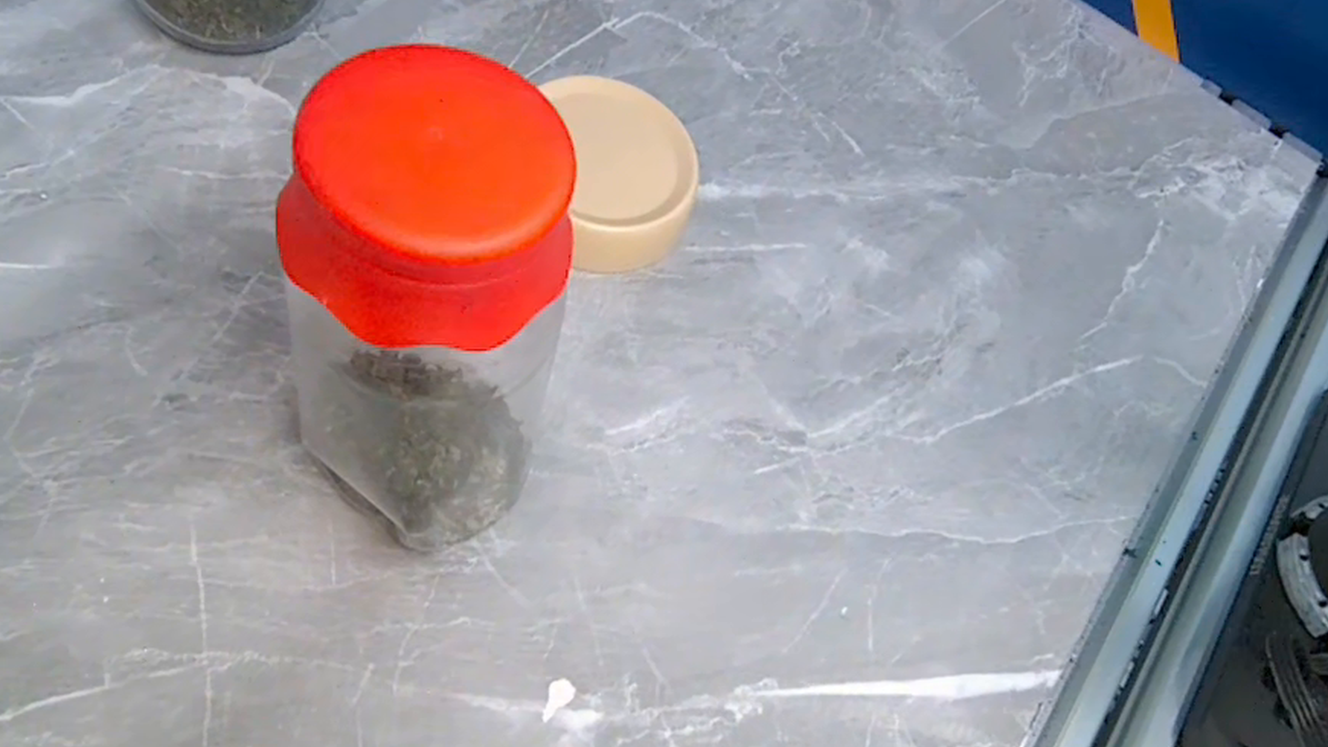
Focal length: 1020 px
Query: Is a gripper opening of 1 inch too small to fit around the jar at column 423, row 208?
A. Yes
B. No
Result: A
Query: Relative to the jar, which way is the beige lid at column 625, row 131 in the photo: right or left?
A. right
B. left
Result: A
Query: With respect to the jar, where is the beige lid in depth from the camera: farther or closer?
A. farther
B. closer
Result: A
